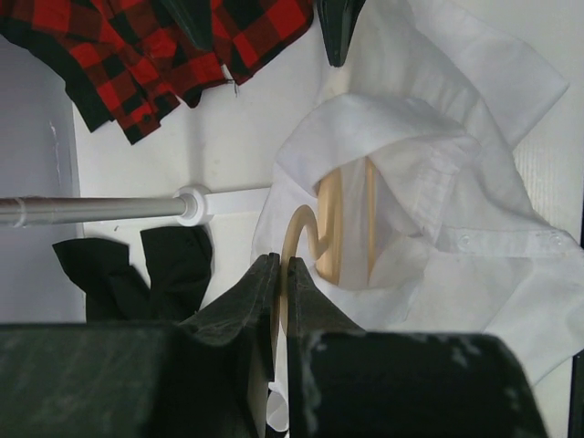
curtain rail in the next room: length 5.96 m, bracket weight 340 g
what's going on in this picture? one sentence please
a dark gripper is by the hook of a wooden hanger that's partly inside a white garment, with a metal rod and red, black and plain dark cloth lying around on a white surface.

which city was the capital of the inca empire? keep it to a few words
cusco

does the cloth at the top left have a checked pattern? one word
yes

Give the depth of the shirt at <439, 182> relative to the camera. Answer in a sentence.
The distance between the lens and the shirt at <439, 182> is 27.4 cm.

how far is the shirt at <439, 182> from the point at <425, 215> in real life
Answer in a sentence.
The distance of the point at <425, 215> from the shirt at <439, 182> is about 2.8 cm.

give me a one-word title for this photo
laundry

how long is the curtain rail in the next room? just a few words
5.96 m

